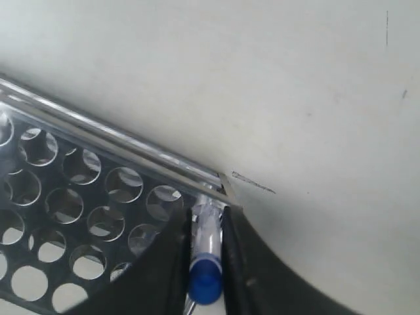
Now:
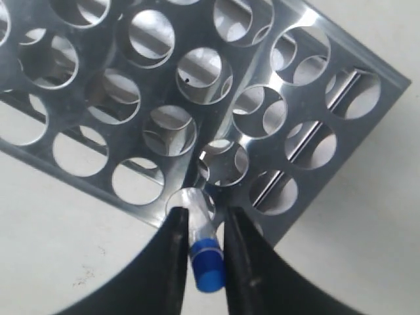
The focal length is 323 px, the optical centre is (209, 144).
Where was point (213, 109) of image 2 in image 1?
[115, 244]
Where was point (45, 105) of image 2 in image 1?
[5, 256]
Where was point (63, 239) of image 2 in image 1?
out of view
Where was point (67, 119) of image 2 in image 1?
[20, 263]
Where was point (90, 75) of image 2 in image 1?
[33, 233]
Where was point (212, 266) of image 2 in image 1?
moved
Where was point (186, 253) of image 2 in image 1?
on the gripper
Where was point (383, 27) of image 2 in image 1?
[266, 148]
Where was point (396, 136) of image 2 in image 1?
[300, 225]
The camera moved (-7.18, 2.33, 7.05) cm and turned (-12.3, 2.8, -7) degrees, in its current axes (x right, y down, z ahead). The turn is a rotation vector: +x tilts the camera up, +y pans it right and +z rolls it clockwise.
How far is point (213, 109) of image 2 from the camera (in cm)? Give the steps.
In image 1: (115, 244)
Lens distortion: small
Corrected for the turn = (115, 244) rotated by (12.3, -2.8, 7) degrees = (94, 160)
Parallax in x = 94 - 213 = -119 px
Pixels from centre = 94 - 209 = -115 px
Depth = (focal length * move right - pixels from centre * move ahead) / parallax = (323 * (-7.18) - (-115) * 7.05) / (-119) = (-2319.14 - (-810.75)) / (-119) = -1508.39 / (-119) = 12.7 cm
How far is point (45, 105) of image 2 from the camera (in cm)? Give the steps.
In image 1: (5, 256)
Lens distortion: small
Corrected for the turn = (5, 256) rotated by (12.3, -2.8, 7) degrees = (-17, 159)
Parallax in x = -17 - 45 = -62 px
Pixels from centre = -17 - 209 = -226 px
Depth = (focal length * move right - pixels from centre * move ahead) / parallax = (323 * (-7.18) - (-226) * 7.05) / (-62) = (-2319.14 - (-1593.3)) / (-62) = -725.84 / (-62) = 11.7 cm
